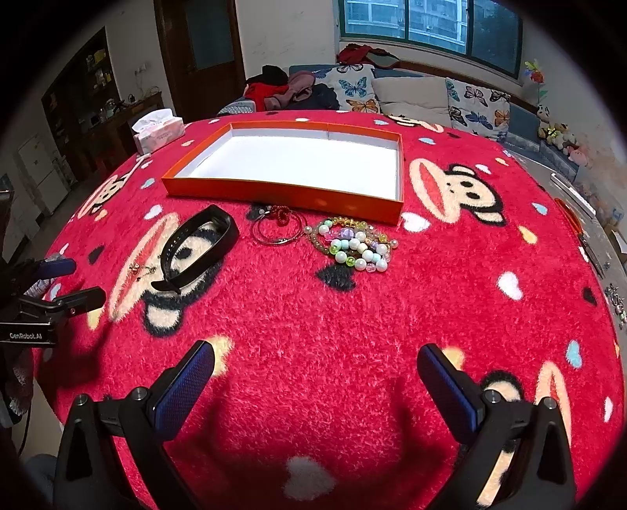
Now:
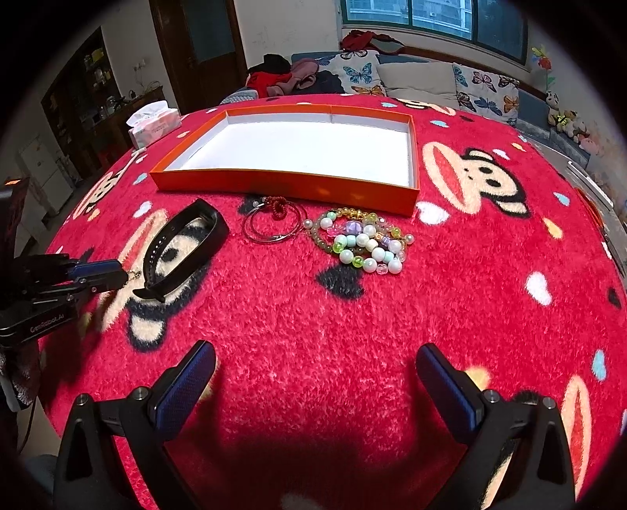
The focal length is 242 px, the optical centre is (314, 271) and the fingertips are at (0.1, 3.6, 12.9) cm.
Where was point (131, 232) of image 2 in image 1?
[143, 233]
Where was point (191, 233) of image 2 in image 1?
[203, 234]
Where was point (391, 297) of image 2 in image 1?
[378, 290]
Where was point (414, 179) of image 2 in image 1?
[400, 193]
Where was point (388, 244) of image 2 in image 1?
[376, 248]
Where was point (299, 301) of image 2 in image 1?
[301, 292]
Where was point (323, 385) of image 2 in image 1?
[322, 359]
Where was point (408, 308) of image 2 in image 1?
[392, 299]
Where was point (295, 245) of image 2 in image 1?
[297, 247]
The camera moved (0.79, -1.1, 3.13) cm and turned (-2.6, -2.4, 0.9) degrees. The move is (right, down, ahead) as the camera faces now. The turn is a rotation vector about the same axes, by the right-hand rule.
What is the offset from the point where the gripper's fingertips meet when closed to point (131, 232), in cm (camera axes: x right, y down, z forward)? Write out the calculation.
In image 1: (143, 233)
Lens distortion: too large to triangulate
Depth by eye ≈ 21.3 cm
Right of the camera ≈ -20.7 cm
Down from the camera ≈ -4.3 cm
From the fingertips = (right, down, depth) - fingertips = (-20.7, -4.3, 21.3) - (0.1, 3.6, 12.9) = (-20.8, -7.9, 8.4) cm
Between the fingers? no
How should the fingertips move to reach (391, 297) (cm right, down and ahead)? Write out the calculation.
In image 1: (378, 290)
Lens distortion: small
Corrected for the turn = (378, 290) rotated by (2.6, 2.4, -0.9) degrees = (389, 278)
Disparity in y = 278 - 297 = -19 px
Pixels from centre = 278 - 271 = 7 px
Depth = (focal length × move down - pixels from centre × move ahead) / disparity = (242 × (-1.1) - 7 × 3.13) / (-19) = (-266.2 - 21.91) / (-19) = -288.11 / (-19) = 15.2 cm
Right of the camera ≈ 5.0 cm
Down from the camera ≈ 1.7 cm
From the fingertips = (right, down, depth) - fingertips = (5.0, 1.7, 15.2) - (0.1, 3.6, 12.9) = (4.9, -1.9, 2.3) cm
Between the fingers? no
